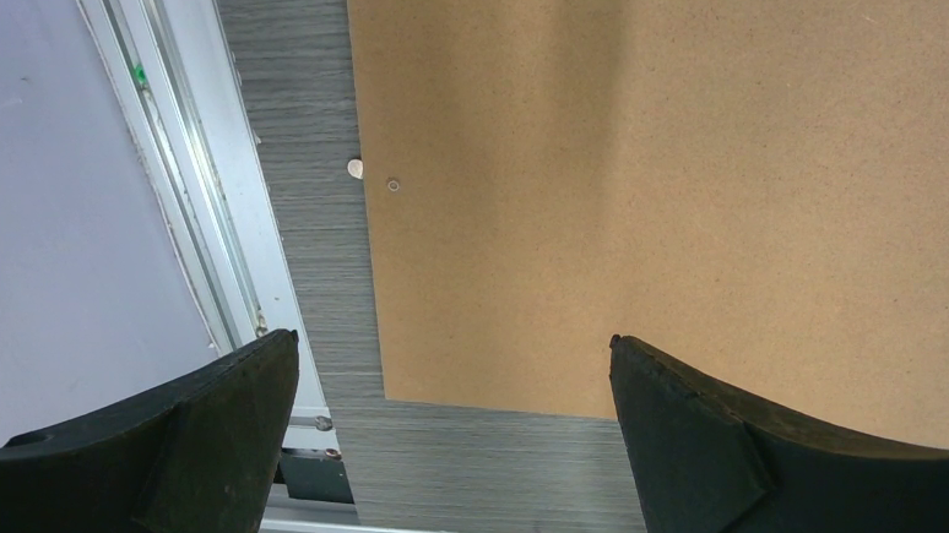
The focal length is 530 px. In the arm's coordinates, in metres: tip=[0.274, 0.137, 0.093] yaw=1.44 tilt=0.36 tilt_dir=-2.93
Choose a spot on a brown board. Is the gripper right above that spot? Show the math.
Brown board: at (678, 163)
Going straight down, the gripper lands at: (479, 225)
Gap right in the image ≈ 0.073 m
Gap up in the image ≈ 0.029 m
Image right, in the arm's axes = (cos(yaw), sin(yaw)) = (cos(1.44), sin(1.44)) = (0.130, 0.991)
Image up, in the arm's axes = (-sin(yaw), cos(yaw)) = (-0.991, 0.130)
Move = gap right * image right + gap up * image up = 0.073 * (0.130, 0.991) + 0.029 * (-0.991, 0.130) = (-0.019, 0.076) m
New position = tip + move = (0.274, 0.137) + (-0.019, 0.076) = (0.255, 0.213) m
Distance to move = sqrt((-0.019)^2 + 0.076^2) = 0.078 m
Lined up (within 0.02 m)? 0.078 >= 0.02, so no
